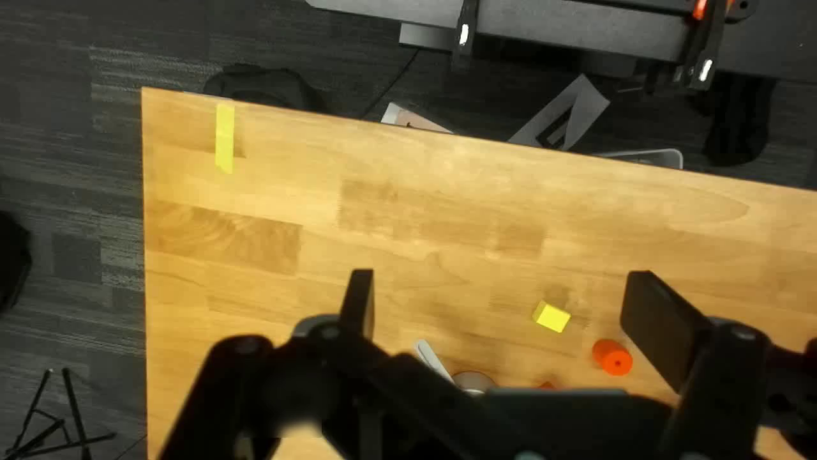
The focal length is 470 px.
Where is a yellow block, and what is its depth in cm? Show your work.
Location: (551, 317)
Endpoints: (535, 309), (565, 324)
Size in pixels = sqrt((565 - 535)^2 + (324 - 309)^2) = 34 px
True size ≈ 4.1 cm
Depth = focal length * true size / size in pixels = 470 * 4.1 / 34 = 56.7 cm
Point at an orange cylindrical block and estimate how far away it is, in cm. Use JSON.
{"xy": [611, 355], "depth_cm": 59.0}
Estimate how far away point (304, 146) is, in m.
0.61
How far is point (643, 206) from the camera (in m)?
0.57
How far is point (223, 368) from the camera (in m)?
0.10
